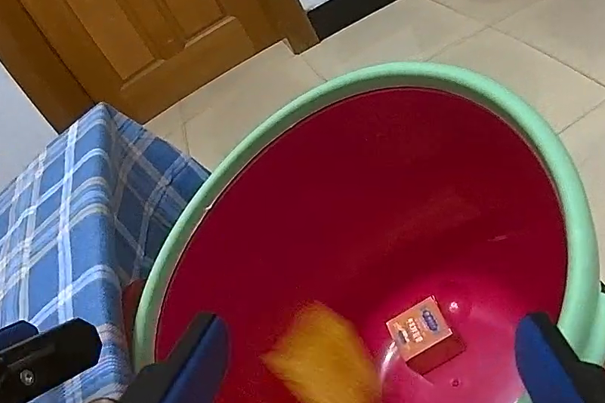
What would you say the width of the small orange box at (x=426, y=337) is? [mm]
50 millimetres.

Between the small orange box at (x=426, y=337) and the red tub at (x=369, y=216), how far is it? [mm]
119 millimetres.

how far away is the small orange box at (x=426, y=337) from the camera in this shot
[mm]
381 millimetres.

